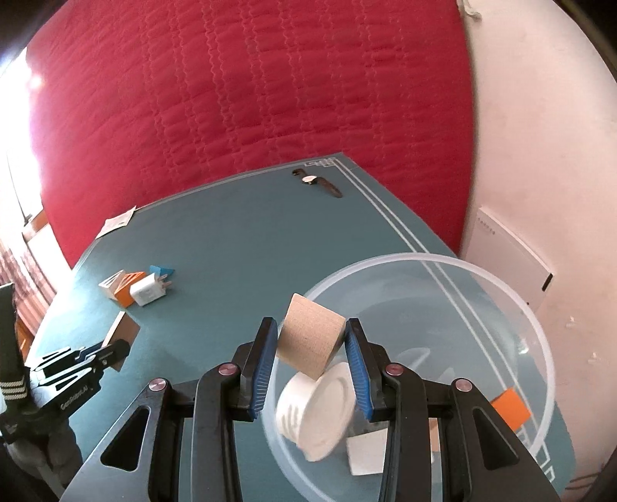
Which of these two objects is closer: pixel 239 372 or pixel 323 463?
pixel 239 372

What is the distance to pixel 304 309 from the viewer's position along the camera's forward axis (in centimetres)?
11.5

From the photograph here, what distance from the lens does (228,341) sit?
0.690 ft

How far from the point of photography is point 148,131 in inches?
19.29

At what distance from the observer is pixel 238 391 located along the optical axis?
0.071 metres

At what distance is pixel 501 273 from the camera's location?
0.653 m

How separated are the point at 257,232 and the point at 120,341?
246 mm

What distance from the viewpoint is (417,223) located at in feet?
1.019

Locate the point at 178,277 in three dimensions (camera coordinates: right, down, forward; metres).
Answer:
(-0.184, 0.021, 0.299)

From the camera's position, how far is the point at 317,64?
459mm

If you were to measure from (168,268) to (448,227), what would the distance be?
917 millimetres

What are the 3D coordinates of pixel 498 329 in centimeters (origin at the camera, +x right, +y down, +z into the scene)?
(17.5, 6.2, 16.3)

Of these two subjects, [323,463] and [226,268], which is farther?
[226,268]

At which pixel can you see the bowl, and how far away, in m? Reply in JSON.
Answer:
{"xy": [501, 294], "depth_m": 0.163}

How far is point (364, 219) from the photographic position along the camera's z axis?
338 mm

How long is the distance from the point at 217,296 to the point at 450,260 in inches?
9.90

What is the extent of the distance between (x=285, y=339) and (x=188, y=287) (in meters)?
0.218

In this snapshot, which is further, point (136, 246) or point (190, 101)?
point (190, 101)
